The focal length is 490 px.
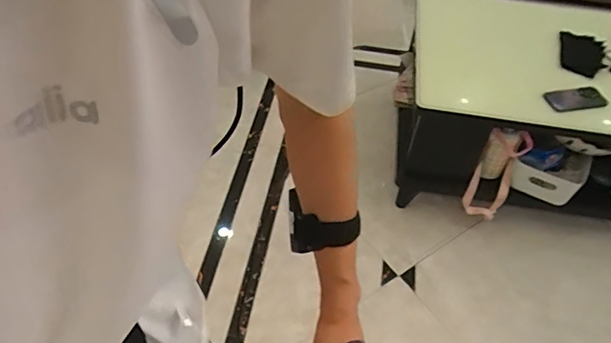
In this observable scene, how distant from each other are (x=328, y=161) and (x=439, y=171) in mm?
1197

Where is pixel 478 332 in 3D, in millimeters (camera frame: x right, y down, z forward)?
(475, 442, 1345)

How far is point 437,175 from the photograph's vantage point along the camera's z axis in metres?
1.563

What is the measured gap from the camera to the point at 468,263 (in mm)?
1518

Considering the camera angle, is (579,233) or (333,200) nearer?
(333,200)

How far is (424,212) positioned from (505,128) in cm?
39.4

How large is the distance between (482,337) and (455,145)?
0.557m

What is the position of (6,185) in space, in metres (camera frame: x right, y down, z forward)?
(-0.124, 0.006, 0.204)

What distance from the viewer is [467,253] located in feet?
5.112

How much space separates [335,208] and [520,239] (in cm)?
134.0

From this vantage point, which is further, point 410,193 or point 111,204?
point 410,193

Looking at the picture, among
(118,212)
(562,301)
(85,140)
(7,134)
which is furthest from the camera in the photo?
(562,301)

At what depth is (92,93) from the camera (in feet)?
0.668

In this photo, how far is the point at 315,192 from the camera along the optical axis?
1.460 ft

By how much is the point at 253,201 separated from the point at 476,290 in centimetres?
74.2

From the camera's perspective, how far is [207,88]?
249 millimetres

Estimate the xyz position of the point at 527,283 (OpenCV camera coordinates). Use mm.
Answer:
(662, 334, 1457)

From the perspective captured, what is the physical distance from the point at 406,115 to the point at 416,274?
58.8 cm

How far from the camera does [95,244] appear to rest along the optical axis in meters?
0.246

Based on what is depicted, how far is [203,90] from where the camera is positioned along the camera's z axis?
0.247 meters

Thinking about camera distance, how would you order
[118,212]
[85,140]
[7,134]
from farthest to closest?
[118,212]
[85,140]
[7,134]

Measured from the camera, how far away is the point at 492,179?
1536 mm

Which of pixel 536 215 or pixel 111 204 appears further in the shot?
pixel 536 215
